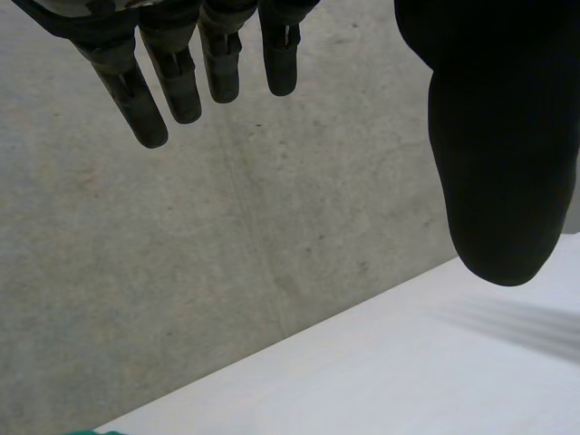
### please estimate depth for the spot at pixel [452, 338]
51.5 cm

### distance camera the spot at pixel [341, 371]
52.3 cm

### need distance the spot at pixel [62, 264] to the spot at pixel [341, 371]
48.2 cm

